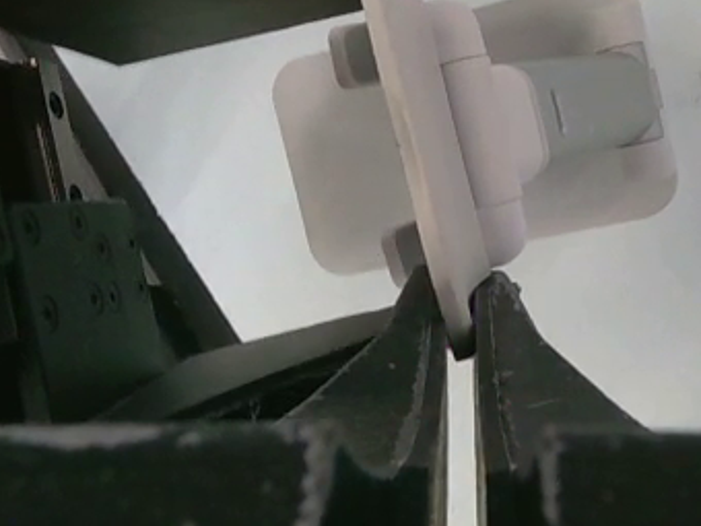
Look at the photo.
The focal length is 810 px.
Q: Estimate the distance from the camera to the white phone stand at pixel 506,139.
A: From the lens, the white phone stand at pixel 506,139 is about 14.8 centimetres away.
Q: Give me the depth of pixel 679,263.
A: Pixel 679,263 lies at roughly 30.7 centimetres from the camera.
Q: In this image, which is closer: pixel 15,362 or pixel 625,27?
A: Checking pixel 15,362 against pixel 625,27, the one with less depth is pixel 15,362.
Q: which one closer to camera, pixel 411,95 or pixel 252,362?
A: Between pixel 252,362 and pixel 411,95, the nearer to the camera turns out to be pixel 411,95.
Q: Tell me which of pixel 291,498 and pixel 124,281 is more distant from the lens.
A: Comparing pixel 124,281 and pixel 291,498, the more distant object is pixel 124,281.
